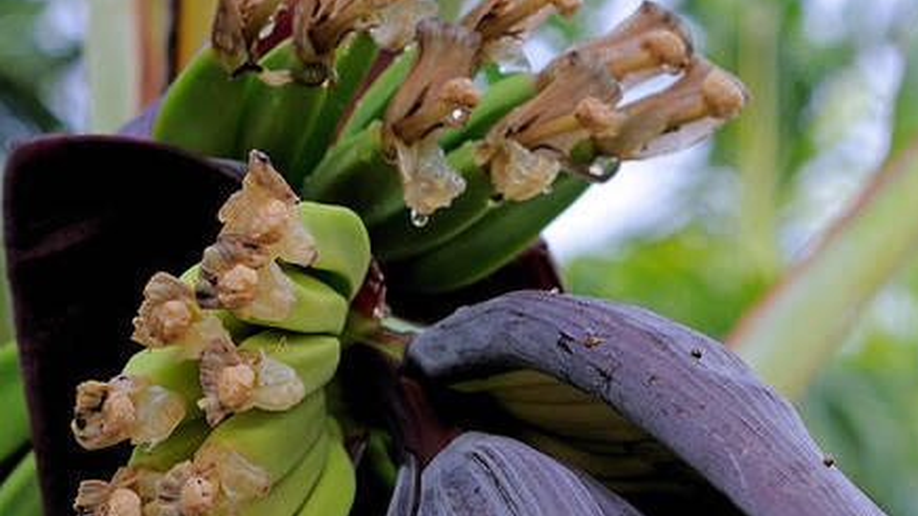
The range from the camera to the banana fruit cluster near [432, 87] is 64 centimetres.
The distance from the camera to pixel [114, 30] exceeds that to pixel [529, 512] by 40 centimetres.
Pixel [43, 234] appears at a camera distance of 62 centimetres.
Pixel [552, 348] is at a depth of 58 centimetres.
